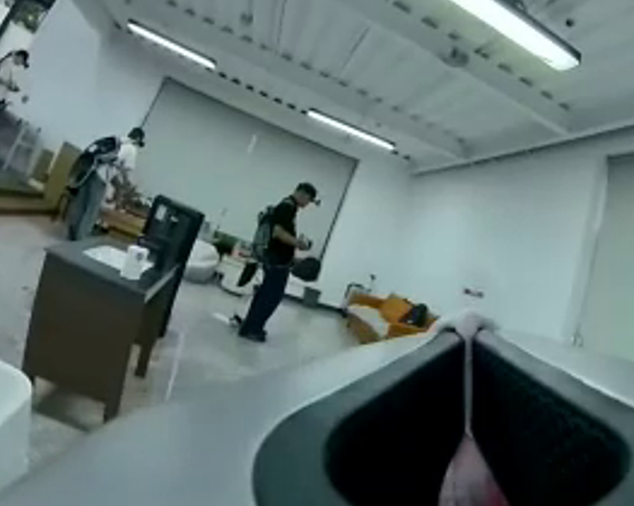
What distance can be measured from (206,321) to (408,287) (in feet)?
8.66

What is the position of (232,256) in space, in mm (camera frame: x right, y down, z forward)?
(-1179, 65, 5511)

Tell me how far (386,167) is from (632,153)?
3285mm

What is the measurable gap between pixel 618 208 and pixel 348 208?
11.276ft

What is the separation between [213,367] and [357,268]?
2.75 meters

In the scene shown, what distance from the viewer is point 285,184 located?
524.2 cm

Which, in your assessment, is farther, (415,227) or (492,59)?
(415,227)

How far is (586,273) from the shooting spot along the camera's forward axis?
2.44 m

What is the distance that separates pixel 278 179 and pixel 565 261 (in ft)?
12.58

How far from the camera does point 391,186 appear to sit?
5.02 meters

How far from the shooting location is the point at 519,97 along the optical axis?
2.41 meters

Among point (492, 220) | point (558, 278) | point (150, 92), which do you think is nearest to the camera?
point (558, 278)

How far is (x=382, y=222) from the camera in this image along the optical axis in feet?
16.80

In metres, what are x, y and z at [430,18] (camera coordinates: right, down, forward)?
(0.707, -1.658, 2.155)

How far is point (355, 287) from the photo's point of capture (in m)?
5.34

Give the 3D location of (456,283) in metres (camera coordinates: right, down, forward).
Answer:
(1.566, 0.401, 4.106)

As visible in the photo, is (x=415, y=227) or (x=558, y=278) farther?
(x=415, y=227)

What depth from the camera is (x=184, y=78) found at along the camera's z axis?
4.88 metres

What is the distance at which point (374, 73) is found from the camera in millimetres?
3404

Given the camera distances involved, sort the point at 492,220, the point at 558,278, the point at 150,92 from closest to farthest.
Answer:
the point at 558,278, the point at 492,220, the point at 150,92

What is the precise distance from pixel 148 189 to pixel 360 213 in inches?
115.43

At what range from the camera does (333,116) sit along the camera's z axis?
432.7 centimetres

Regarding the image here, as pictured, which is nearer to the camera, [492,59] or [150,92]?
[492,59]
